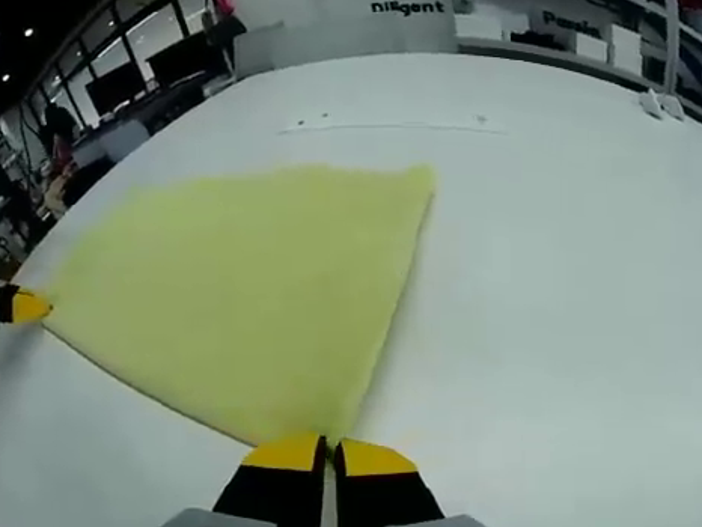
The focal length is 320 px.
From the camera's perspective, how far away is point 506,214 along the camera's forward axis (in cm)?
20.3

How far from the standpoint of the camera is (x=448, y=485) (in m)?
0.10

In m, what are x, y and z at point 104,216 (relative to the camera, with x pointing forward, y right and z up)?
(0.346, -0.342, 0.077)

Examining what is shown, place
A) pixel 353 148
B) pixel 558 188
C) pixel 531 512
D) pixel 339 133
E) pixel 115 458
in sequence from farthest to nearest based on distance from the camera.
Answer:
pixel 339 133
pixel 353 148
pixel 558 188
pixel 115 458
pixel 531 512

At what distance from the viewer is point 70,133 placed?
212.2cm

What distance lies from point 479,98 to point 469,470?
1.504ft

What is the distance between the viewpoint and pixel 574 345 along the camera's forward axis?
128 millimetres

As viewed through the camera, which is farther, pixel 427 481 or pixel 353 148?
pixel 353 148

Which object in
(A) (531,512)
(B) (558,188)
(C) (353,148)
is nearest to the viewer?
(A) (531,512)

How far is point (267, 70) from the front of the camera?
1.86m

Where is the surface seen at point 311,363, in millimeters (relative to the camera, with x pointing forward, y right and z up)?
(139, -18, -46)

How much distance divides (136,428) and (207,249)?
132 mm

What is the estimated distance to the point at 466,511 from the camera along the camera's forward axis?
0.289 feet

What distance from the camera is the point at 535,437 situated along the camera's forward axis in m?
0.10

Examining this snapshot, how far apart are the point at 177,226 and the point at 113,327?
0.10 metres

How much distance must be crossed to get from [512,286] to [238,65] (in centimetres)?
243.8

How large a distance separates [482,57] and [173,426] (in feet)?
3.12

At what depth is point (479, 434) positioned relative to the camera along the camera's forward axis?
0.361 ft

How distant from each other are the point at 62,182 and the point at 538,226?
11.225ft

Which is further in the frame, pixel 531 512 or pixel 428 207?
pixel 428 207

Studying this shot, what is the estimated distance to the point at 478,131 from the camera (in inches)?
11.99

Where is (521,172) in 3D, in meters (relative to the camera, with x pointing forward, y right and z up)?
(0.240, 0.148, 0.081)
